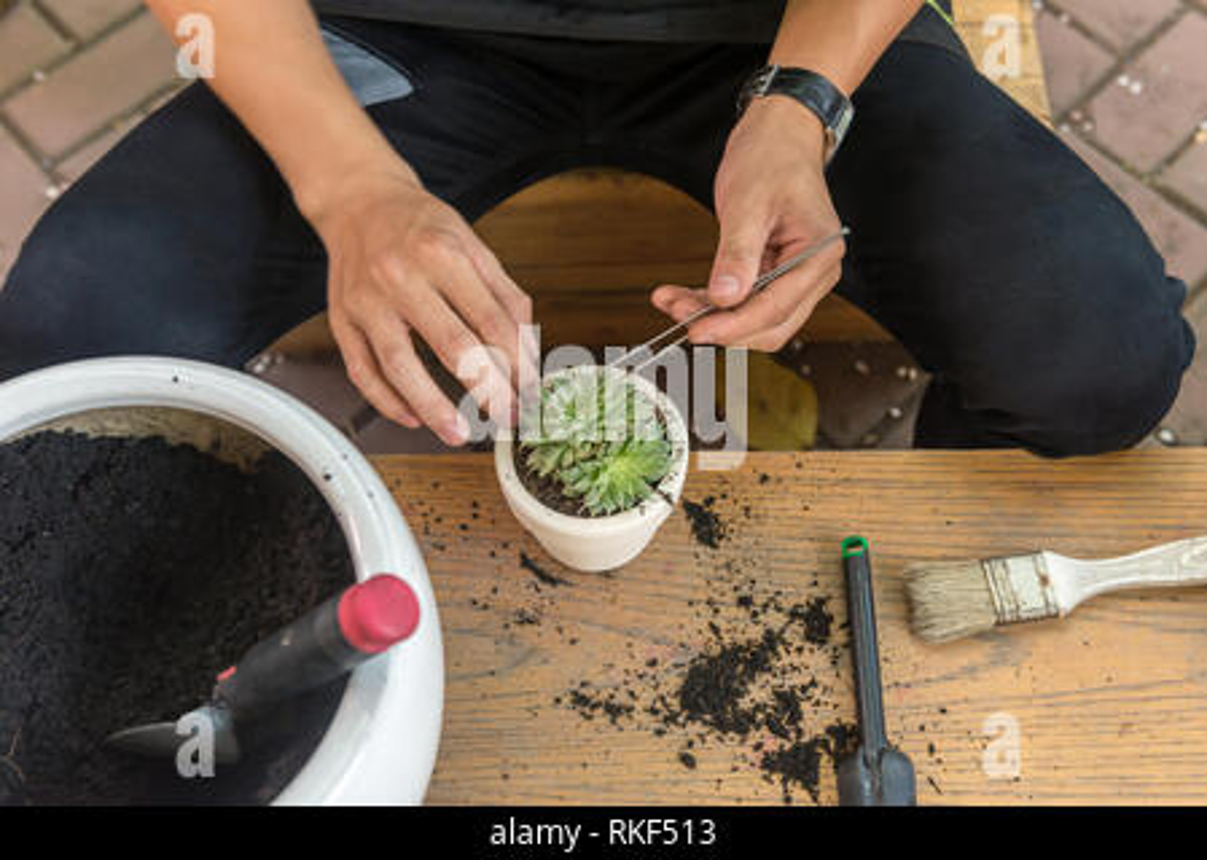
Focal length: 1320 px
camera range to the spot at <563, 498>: 27.1 inches
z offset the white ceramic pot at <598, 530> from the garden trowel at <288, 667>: 4.2 inches
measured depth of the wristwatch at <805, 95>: 30.4 inches
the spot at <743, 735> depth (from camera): 28.5 inches
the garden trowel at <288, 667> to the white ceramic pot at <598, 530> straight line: 7.0 inches
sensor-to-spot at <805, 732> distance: 28.6 inches
